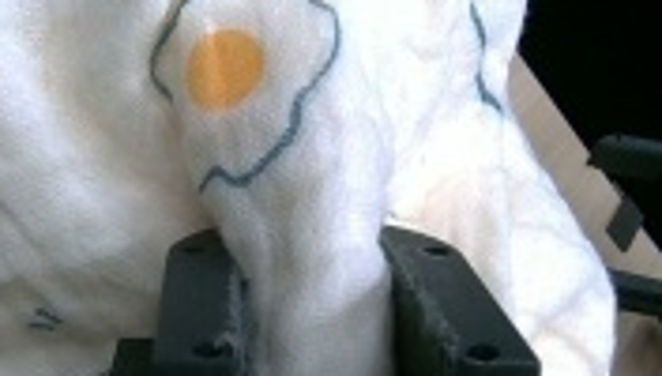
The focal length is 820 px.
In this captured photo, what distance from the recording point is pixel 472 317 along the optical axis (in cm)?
8.3

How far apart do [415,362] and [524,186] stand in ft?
0.15

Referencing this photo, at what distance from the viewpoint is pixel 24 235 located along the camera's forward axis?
92mm

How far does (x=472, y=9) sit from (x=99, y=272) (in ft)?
0.21

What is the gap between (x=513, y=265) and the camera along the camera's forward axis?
4.54 inches

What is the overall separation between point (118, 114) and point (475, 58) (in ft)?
0.17

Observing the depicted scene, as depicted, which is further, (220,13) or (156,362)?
(220,13)

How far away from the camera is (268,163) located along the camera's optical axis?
0.09 metres

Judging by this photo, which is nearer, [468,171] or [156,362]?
[156,362]

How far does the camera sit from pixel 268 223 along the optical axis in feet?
0.30

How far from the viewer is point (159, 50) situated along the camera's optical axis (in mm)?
95

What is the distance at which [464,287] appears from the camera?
8.9 centimetres

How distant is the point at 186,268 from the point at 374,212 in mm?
22

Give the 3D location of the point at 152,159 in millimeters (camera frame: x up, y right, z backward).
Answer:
(3, -22, -98)

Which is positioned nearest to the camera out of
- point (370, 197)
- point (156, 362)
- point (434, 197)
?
point (156, 362)

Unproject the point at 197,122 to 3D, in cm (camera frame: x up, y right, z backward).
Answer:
(0.7, -1.5, -9.3)

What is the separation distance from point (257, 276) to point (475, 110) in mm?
45

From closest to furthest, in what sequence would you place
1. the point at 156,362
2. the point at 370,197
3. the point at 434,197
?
the point at 156,362 → the point at 370,197 → the point at 434,197

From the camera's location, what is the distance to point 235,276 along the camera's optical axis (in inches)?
3.60

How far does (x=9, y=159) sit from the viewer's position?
0.299 ft

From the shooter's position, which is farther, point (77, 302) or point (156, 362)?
point (77, 302)

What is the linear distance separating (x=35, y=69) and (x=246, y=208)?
30mm

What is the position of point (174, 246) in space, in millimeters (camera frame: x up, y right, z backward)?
(-7, -19, -96)
